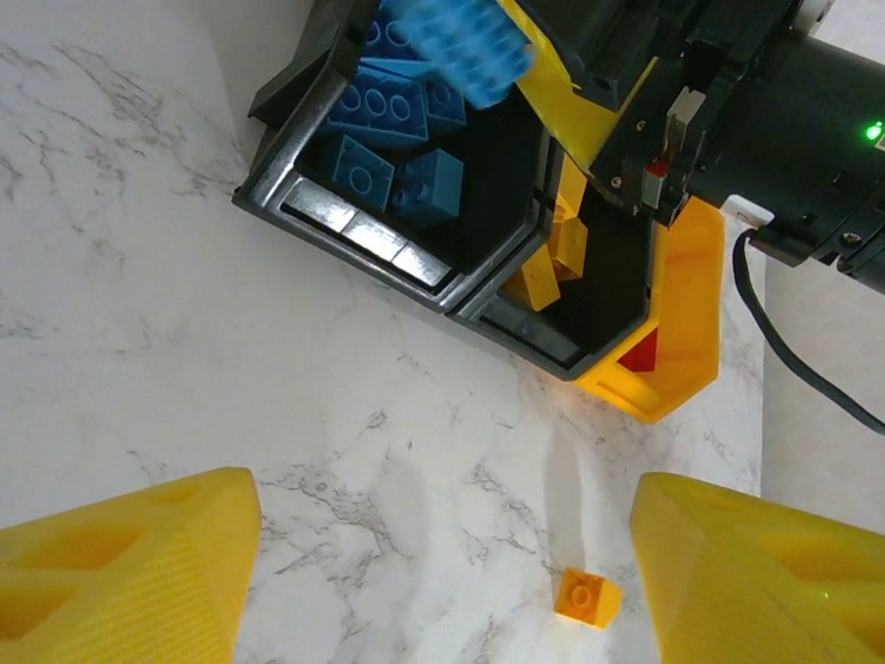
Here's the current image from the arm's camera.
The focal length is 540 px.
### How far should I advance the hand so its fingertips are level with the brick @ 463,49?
Approx. 0.157 meters.

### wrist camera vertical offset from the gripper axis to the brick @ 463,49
Up: 0.065 meters.

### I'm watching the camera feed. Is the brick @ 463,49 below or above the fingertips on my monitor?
Above.

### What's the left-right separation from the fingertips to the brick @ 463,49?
Right: 0.005 meters.

